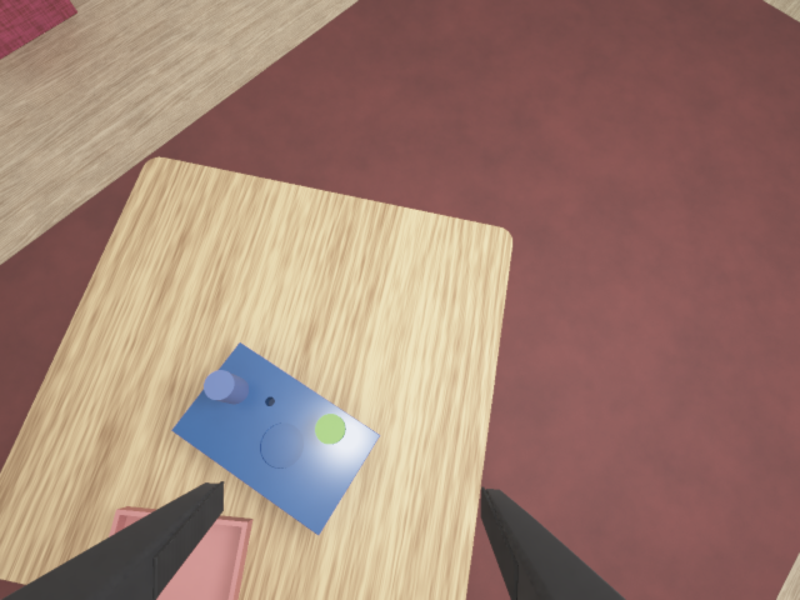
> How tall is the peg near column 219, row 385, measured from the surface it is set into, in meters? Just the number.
0.04
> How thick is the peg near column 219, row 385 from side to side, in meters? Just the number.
0.02
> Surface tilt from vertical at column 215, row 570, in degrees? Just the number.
90
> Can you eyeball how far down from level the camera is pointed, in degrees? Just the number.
72
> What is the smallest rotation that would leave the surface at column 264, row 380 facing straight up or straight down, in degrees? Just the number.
0
